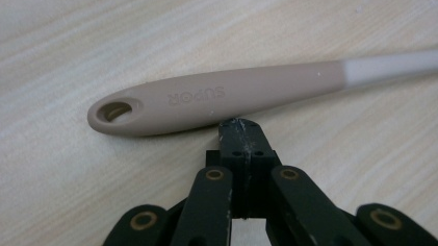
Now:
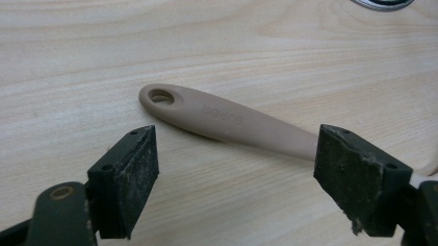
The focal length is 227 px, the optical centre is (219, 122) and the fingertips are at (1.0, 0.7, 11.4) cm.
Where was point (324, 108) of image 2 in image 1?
[307, 7]
